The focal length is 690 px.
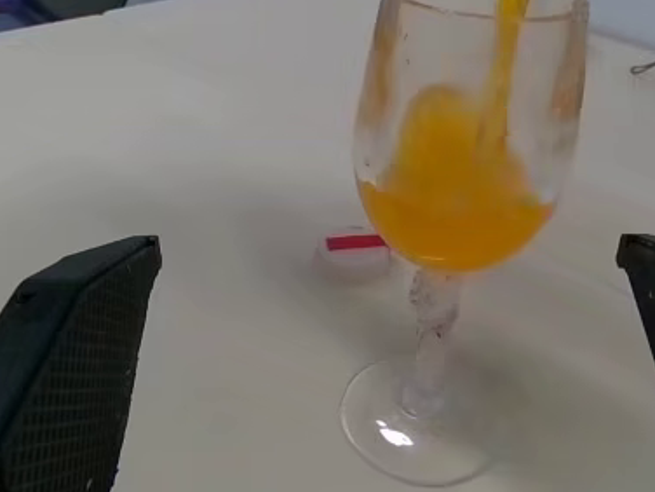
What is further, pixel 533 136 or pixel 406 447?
pixel 406 447

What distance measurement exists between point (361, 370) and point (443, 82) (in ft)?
0.490

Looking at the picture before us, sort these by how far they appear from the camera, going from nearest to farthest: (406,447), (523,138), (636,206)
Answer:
(523,138)
(406,447)
(636,206)

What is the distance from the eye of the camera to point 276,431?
275mm

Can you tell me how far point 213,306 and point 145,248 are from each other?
24.0cm

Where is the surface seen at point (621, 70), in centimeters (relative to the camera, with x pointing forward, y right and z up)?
(61.9, 27.0, 16.1)

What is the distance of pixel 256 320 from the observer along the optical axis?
1.074ft

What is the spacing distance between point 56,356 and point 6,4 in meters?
1.269

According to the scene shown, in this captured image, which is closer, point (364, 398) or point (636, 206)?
point (364, 398)

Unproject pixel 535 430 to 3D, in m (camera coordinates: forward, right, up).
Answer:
(0.277, 0.082, -0.072)

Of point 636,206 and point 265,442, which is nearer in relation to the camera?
point 265,442

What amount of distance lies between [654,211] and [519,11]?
0.880 feet

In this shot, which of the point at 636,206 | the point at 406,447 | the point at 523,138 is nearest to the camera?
the point at 523,138

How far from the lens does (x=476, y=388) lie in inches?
11.59

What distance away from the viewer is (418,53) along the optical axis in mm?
193

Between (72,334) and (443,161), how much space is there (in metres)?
0.147

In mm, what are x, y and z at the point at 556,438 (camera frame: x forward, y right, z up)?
(274, 89, -75)

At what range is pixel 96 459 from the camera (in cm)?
7.9

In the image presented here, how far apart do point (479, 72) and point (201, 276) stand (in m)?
0.206

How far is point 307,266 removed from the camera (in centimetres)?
36.1

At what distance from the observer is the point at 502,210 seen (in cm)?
20.8

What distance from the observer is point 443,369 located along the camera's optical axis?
290mm

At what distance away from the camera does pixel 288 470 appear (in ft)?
0.858
